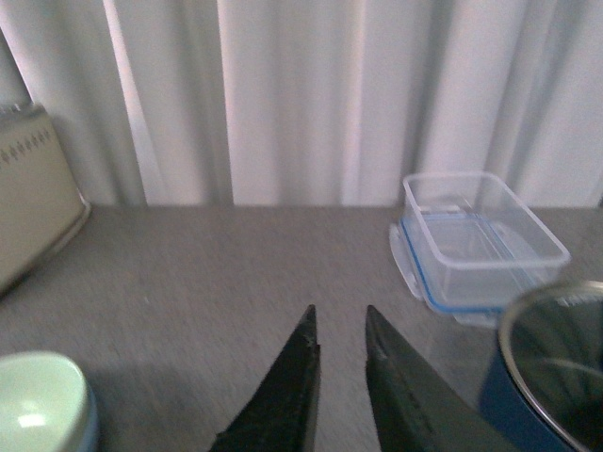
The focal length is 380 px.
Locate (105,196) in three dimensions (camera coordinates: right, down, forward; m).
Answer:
(-0.335, -0.058, 0.635)

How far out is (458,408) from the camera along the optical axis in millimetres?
64

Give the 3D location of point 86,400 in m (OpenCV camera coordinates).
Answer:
(-0.155, 0.123, 0.268)

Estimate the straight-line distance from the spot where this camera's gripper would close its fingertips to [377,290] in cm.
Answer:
35.5

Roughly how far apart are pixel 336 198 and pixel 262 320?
28.2cm

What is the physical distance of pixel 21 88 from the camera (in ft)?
1.756

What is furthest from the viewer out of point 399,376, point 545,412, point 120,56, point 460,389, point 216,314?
point 120,56

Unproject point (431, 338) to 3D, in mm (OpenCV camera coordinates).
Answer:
(132, 109, 378)

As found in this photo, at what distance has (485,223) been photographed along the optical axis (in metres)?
0.545

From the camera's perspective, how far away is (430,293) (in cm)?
41.9

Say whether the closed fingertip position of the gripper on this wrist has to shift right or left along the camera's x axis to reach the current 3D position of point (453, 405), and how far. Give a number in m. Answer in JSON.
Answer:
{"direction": "right", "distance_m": 0.019}

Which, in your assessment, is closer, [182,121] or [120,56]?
[120,56]

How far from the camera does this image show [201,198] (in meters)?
0.640

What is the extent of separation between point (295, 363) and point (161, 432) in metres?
0.287

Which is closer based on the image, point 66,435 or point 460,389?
point 66,435

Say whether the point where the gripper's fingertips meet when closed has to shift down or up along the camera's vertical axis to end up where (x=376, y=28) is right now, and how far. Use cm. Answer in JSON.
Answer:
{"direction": "up", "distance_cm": 27.9}

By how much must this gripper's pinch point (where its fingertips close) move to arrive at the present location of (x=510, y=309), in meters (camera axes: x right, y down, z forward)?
(0.145, 0.035, 0.172)

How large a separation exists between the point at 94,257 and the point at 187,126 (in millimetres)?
231

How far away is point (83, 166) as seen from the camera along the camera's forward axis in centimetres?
59.3

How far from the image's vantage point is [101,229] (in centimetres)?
59.2

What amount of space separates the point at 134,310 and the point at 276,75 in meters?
0.355

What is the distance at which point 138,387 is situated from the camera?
1.110ft

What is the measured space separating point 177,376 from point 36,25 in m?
0.476

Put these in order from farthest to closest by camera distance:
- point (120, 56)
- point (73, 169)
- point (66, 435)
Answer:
point (73, 169), point (120, 56), point (66, 435)

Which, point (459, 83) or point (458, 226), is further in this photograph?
point (458, 226)

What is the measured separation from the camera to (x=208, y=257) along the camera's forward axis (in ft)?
1.689

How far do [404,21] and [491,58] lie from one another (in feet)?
0.405
